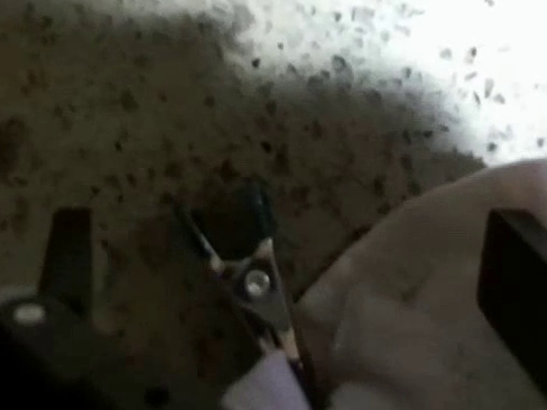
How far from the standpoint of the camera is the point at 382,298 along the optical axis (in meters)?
0.191

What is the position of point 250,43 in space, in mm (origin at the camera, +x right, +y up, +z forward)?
(-5, 37, 186)

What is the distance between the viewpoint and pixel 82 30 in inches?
7.13

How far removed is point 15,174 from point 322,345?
0.082 meters

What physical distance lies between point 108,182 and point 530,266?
0.091m

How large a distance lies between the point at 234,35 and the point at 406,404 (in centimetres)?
8.9

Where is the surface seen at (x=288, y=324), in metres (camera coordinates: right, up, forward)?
(0.003, -0.028, 0.197)

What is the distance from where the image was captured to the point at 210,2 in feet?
0.600

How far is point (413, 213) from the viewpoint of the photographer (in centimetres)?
18.8

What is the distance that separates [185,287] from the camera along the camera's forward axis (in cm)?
19.7

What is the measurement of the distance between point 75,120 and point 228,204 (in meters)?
0.041

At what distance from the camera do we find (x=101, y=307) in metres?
0.196

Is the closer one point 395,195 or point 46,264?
point 46,264

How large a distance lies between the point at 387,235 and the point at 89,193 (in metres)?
0.068

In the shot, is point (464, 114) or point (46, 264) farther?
point (464, 114)

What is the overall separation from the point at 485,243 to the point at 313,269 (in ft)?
0.143

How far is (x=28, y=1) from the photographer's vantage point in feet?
0.586

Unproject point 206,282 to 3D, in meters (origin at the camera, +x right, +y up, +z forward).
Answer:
(-0.016, -0.018, 0.197)

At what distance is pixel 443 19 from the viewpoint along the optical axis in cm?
18.9

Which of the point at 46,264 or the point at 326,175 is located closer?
the point at 46,264

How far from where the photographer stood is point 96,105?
0.185m
